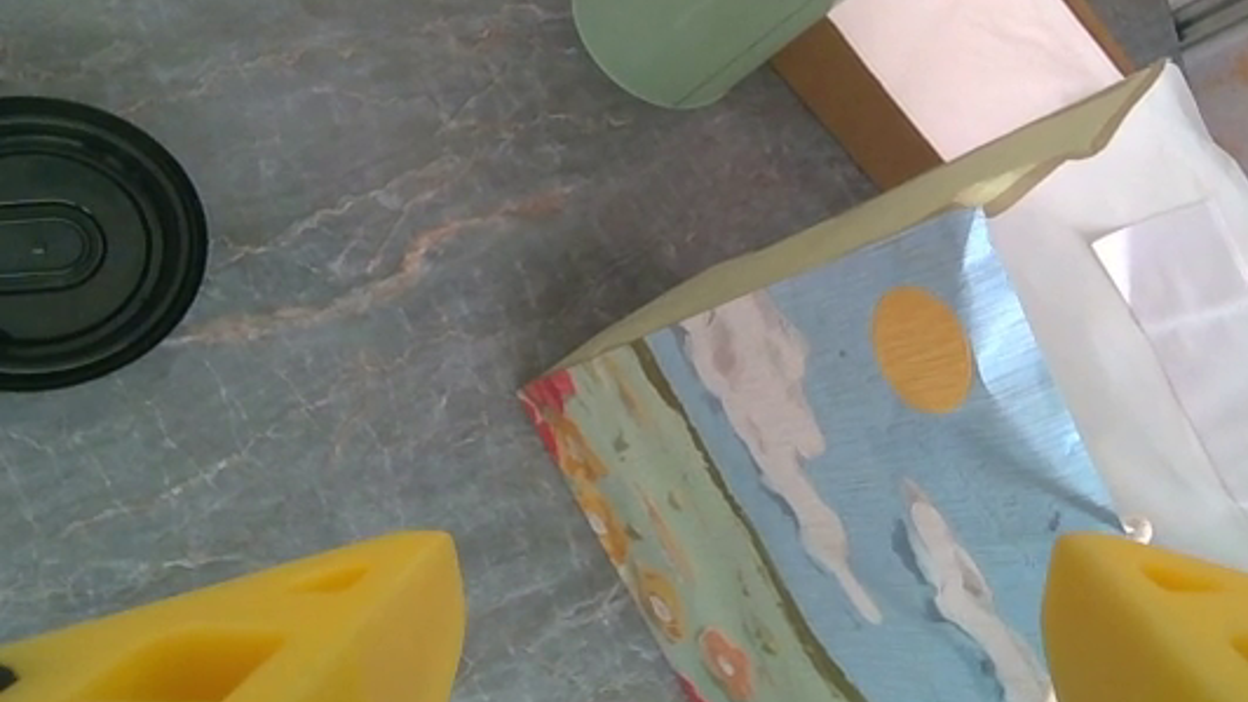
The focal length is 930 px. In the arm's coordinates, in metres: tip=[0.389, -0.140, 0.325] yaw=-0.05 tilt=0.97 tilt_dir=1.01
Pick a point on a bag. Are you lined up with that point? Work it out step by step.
Bag: pixel (831, 451)
Spot straight below the gripper: (274, 574)
Error right in the picture: about 0.105 m
Error up in the picture: about 0.030 m
Picture right, in the arm's axes = (cos(yaw), sin(yaw)) = (cos(-0.05), sin(-0.05)) = (0.999, -0.050)
Picture up, in the arm's axes = (-sin(yaw), cos(yaw)) = (0.050, 0.999)
Move = error right * picture right + error up * picture up = 0.105 * (0.999, -0.050) + 0.030 * (0.050, 0.999) = (0.106, 0.025) m
Target = tip + move = (0.389, -0.140) + (0.106, 0.025) = (0.495, -0.115) m
Length of the move = sqrt(0.106^2 + 0.025^2) = 0.109 m
Lined up (within 0.02 m)? 0.109 >= 0.02, so no
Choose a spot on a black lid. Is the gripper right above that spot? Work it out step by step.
Black lid: pixel (102, 212)
Spot straight below the gripper: (274, 574)
Error right in the picture: about -0.076 m
Error up in the picture: about 0.113 m
Picture right, in the arm's axes = (cos(yaw), sin(yaw)) = (cos(-0.05), sin(-0.05)) = (0.999, -0.050)
Picture up, in the arm's axes = (-sin(yaw), cos(yaw)) = (0.050, 0.999)
Move = error right * picture right + error up * picture up = -0.076 * (0.999, -0.050) + 0.113 * (0.050, 0.999) = (-0.070, 0.117) m
Target = tip + move = (0.389, -0.140) + (-0.070, 0.117) = (0.319, -0.023) m
Length of the move = sqrt((-0.070)^2 + 0.117^2) = 0.136 m
Lined up (within 0.02 m)? 0.136 >= 0.02, so no
